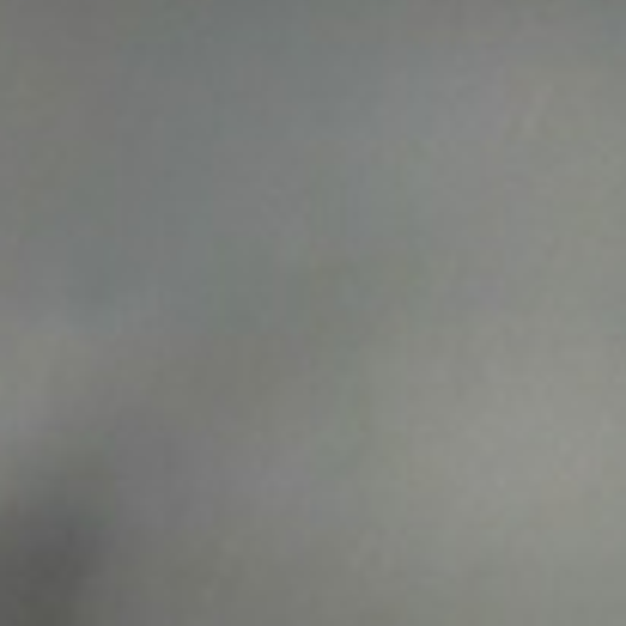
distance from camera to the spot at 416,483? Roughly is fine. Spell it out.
twenty centimetres
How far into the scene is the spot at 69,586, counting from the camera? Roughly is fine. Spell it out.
nineteen centimetres
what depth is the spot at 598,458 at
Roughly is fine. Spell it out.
twenty centimetres
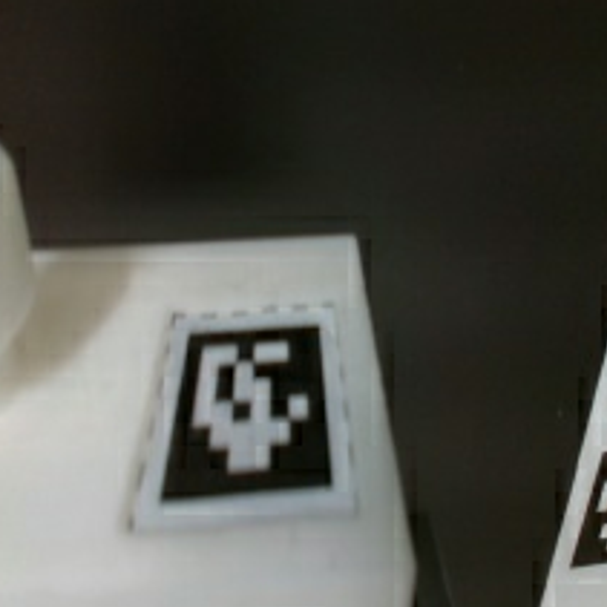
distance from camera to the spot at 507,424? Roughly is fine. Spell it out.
twenty centimetres
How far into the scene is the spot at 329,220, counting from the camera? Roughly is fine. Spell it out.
sixteen centimetres
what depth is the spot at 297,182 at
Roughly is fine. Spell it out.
sixteen centimetres
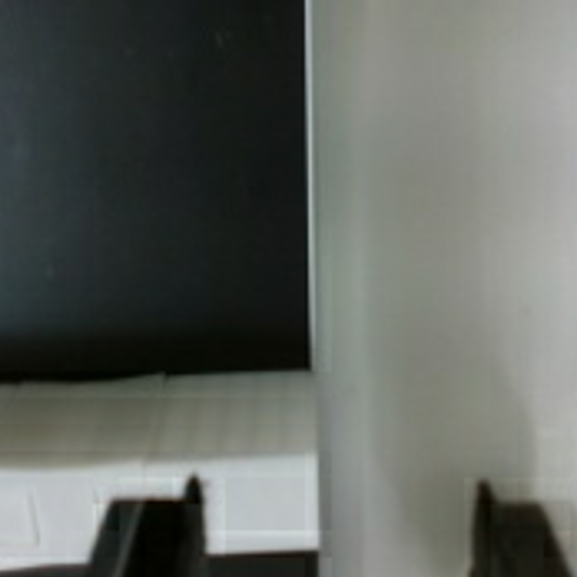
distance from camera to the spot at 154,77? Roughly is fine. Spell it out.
sixteen centimetres
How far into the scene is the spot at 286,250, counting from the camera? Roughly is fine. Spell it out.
eighteen centimetres
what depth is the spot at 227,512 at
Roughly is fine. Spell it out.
seventeen centimetres
